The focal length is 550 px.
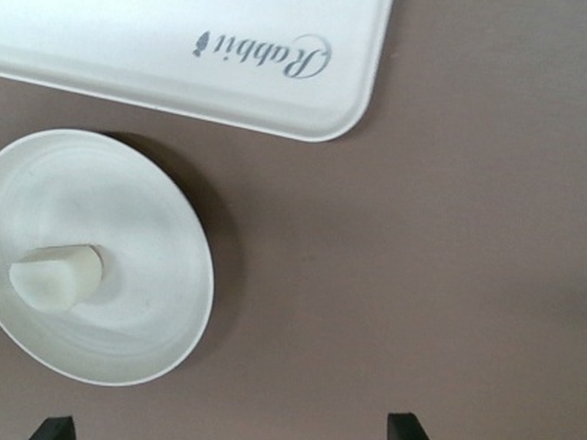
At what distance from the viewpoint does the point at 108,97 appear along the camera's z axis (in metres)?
0.365

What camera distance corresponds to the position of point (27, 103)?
1.288 ft

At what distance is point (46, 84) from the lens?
0.370 meters

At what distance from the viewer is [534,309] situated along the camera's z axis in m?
0.364

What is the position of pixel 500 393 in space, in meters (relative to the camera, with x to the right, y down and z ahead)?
(0.144, 0.121, 0.387)

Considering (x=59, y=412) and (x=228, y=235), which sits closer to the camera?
(x=228, y=235)

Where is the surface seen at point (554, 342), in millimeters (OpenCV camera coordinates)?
(172, 81, 368)

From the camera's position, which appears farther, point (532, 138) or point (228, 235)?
point (228, 235)

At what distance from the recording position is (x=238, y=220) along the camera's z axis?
15.24 inches

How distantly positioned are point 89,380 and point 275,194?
0.688 feet

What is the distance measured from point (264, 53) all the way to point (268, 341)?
206mm

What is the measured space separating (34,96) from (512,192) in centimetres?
33.3

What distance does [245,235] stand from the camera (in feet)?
1.278

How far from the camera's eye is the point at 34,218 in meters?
0.413

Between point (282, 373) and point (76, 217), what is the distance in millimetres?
196

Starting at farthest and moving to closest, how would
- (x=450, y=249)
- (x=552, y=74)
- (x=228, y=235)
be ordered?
(x=228, y=235) > (x=450, y=249) > (x=552, y=74)

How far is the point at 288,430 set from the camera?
0.433 metres

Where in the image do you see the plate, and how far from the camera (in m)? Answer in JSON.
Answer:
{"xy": [146, 304], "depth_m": 0.416}
